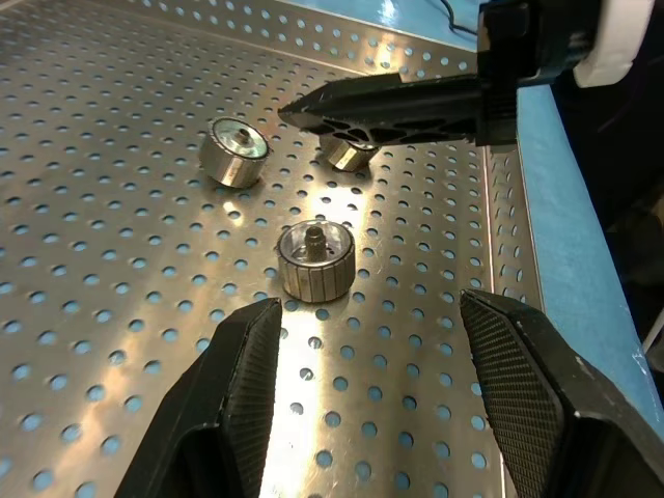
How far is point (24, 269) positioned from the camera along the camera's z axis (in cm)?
17.5

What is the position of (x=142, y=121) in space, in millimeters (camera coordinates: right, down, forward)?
(-116, -81, 248)

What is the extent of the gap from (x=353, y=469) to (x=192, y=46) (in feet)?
1.025

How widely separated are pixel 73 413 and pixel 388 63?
0.326 m

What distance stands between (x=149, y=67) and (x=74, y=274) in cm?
17.7

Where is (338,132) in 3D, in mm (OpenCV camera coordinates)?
(3, -60, 201)

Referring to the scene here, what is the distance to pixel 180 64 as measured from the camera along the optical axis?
295 mm

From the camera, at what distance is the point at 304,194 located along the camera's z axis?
0.239 m

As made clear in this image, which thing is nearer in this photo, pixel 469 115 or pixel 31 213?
pixel 469 115

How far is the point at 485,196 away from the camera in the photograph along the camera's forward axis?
10.58 inches

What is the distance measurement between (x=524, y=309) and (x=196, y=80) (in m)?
0.282

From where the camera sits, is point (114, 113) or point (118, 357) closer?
point (118, 357)

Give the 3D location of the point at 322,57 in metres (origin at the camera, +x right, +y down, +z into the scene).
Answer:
(-0.008, -0.164, 0.339)

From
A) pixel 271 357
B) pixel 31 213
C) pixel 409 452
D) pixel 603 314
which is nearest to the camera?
pixel 271 357

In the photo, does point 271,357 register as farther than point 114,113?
No

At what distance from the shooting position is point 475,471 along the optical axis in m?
0.158

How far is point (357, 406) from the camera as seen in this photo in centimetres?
16.5

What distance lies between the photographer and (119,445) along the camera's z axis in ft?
0.463

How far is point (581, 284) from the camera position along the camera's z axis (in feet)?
0.789

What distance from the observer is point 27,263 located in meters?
0.178

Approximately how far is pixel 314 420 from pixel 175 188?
14.1 cm

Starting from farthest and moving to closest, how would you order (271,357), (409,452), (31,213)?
1. (31,213)
2. (409,452)
3. (271,357)

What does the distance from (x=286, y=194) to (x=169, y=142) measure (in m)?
0.078
